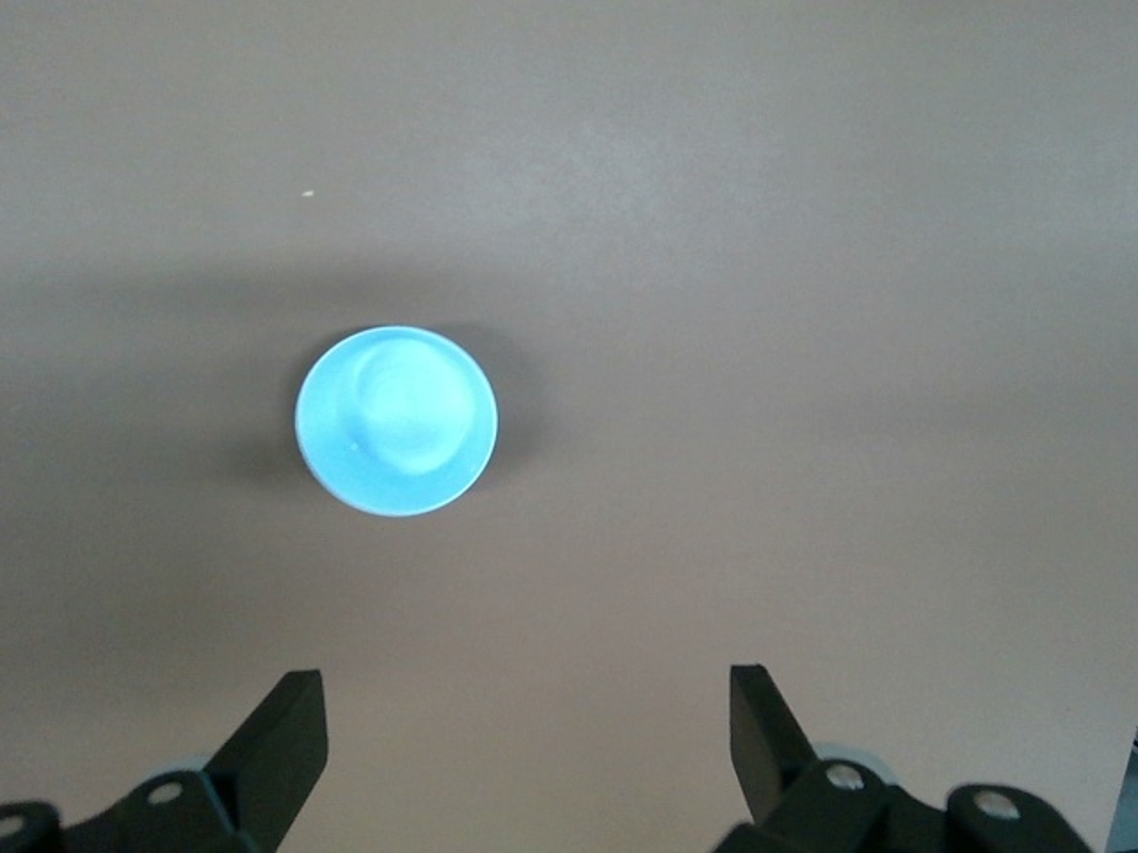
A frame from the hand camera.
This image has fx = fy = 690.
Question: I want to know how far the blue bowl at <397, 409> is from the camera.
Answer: 445 mm

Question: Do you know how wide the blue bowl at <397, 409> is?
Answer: 122 mm

